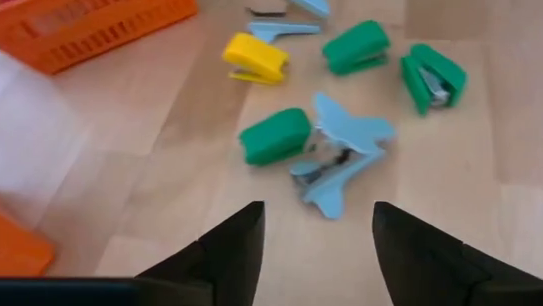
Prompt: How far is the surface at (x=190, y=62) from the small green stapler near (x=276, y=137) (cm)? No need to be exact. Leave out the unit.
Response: 11

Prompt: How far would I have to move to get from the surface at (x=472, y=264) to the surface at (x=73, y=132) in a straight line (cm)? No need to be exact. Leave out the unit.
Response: 23

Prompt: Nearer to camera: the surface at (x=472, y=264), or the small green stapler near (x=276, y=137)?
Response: surface at (x=472, y=264)

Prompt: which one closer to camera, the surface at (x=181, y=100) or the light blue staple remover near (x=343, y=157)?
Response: light blue staple remover near (x=343, y=157)

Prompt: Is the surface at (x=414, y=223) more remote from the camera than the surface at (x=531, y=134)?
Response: No.

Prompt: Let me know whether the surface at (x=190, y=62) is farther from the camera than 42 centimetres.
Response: No.

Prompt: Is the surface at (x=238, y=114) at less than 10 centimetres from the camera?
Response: No.

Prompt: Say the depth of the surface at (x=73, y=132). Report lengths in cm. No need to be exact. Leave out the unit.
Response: 22

